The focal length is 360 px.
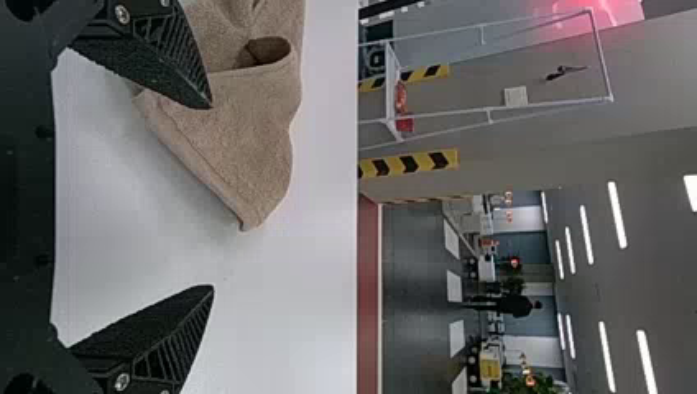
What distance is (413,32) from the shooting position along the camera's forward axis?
2.541m

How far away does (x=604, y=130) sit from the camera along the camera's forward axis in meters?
1.876

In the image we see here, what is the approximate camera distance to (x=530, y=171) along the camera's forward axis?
7.501 feet

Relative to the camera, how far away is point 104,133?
0.220 meters

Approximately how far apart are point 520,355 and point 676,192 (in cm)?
928.8

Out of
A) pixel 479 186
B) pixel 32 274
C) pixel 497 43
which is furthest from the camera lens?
pixel 479 186

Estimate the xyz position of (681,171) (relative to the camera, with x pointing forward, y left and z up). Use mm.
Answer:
(2246, -2079, 152)

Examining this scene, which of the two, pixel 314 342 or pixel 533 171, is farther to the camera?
pixel 533 171

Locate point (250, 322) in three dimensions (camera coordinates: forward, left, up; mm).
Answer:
(327, 95, -117)

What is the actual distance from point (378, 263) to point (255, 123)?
286.4 cm

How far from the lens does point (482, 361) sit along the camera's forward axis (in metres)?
7.556

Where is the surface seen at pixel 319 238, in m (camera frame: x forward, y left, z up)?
(0.467, 0.044, -0.057)

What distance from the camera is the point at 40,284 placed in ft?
0.306

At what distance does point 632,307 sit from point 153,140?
6906 mm

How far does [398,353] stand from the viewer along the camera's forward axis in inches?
132.65

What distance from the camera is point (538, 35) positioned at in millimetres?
2155

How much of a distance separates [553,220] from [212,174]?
41.754ft

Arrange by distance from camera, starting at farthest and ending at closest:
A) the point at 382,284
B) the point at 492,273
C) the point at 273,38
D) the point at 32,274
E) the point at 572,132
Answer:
the point at 492,273 > the point at 382,284 > the point at 572,132 > the point at 273,38 > the point at 32,274

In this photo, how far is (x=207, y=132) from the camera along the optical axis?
0.269 m

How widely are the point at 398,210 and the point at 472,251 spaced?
22.113 ft

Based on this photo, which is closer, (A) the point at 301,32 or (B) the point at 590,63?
(A) the point at 301,32

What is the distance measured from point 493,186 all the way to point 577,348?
973.2 centimetres

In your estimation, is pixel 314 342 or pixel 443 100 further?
pixel 443 100
